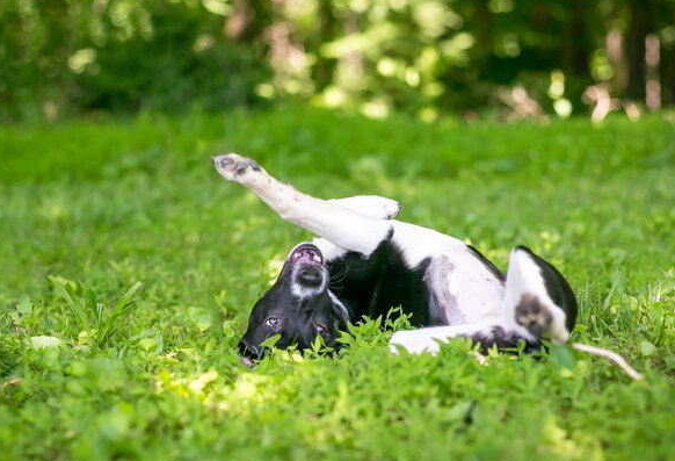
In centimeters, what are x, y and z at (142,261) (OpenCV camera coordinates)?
(-116, 19, 416)

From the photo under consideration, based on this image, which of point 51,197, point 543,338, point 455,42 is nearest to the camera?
point 543,338

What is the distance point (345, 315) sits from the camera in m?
2.66

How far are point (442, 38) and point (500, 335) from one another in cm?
1342

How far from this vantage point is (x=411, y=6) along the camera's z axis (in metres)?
15.7

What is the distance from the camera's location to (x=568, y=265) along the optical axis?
143 inches

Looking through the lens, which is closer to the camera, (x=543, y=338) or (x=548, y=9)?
(x=543, y=338)

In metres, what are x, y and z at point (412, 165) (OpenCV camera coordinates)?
(0.81, -0.70, 7.57)

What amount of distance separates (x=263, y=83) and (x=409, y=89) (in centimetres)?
451

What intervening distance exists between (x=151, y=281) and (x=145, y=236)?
3.56 ft

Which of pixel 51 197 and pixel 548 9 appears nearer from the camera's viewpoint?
pixel 51 197

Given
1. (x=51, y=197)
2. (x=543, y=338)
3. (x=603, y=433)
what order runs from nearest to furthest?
1. (x=603, y=433)
2. (x=543, y=338)
3. (x=51, y=197)

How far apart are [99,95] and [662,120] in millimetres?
7330

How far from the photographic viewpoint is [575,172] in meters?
7.40

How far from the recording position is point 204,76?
31.7 feet

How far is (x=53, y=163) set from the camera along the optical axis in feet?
24.0

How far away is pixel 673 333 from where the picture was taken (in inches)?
101

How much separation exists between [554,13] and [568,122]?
5934 mm

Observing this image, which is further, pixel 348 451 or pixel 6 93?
pixel 6 93

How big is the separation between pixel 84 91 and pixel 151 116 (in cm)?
168

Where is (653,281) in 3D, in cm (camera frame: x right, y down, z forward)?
(148, 24, 330)

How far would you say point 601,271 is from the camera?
144 inches

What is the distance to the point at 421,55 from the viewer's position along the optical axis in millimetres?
14481
